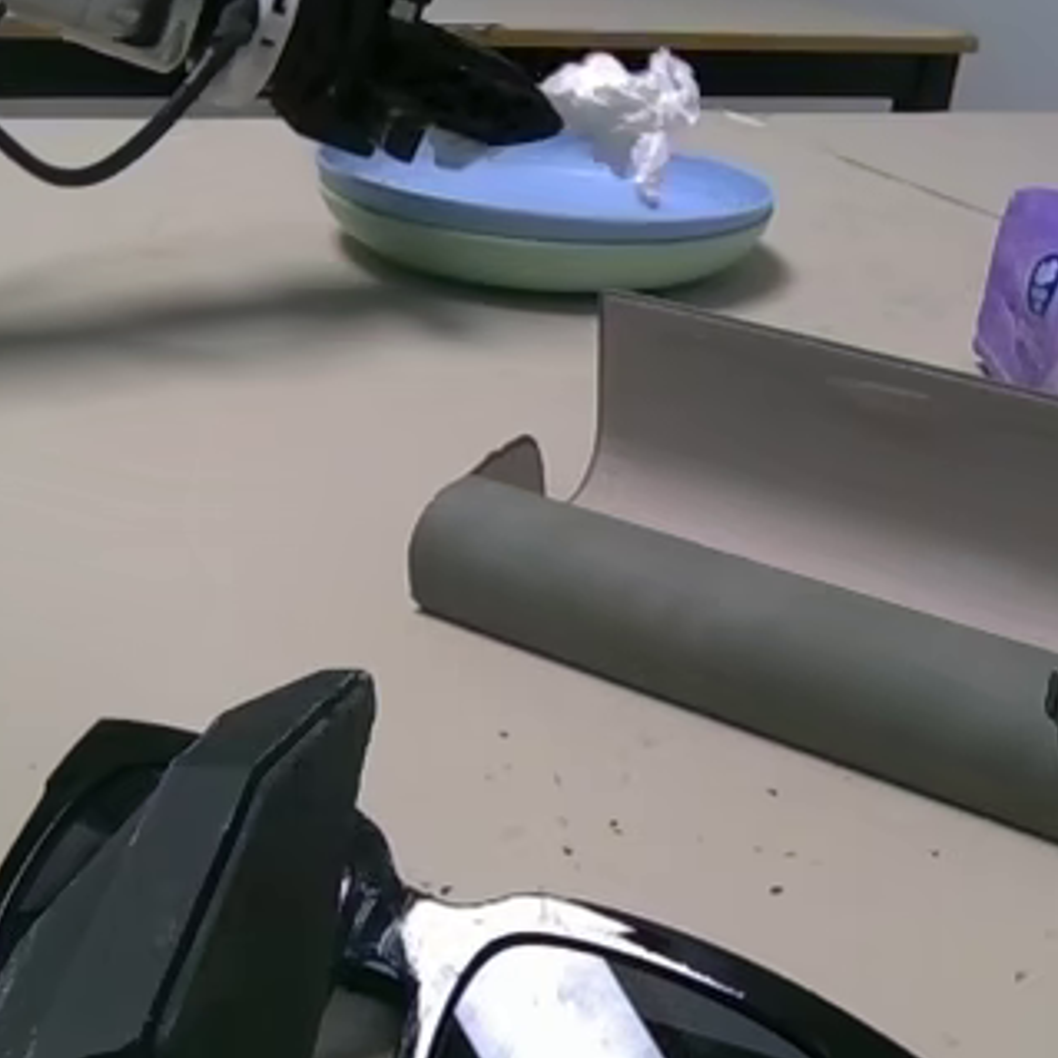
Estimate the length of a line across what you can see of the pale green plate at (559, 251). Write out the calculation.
Physical span: about 14.4 cm
Opposite edges: (349, 234), (726, 265)
Apparent span = sqrt((726 - 349)^2 + (265 - 234)^2) = 378 px
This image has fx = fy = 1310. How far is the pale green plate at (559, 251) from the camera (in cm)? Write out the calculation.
Depth = focal length * physical span / apparent span = 1310 * 14.4 / 378 = 49.9 cm
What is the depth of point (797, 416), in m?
0.31
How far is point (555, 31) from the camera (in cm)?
124.2
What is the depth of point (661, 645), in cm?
26.1
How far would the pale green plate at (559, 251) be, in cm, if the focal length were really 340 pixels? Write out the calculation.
Depth = focal length * physical span / apparent span = 340 * 14.4 / 378 = 13.0 cm
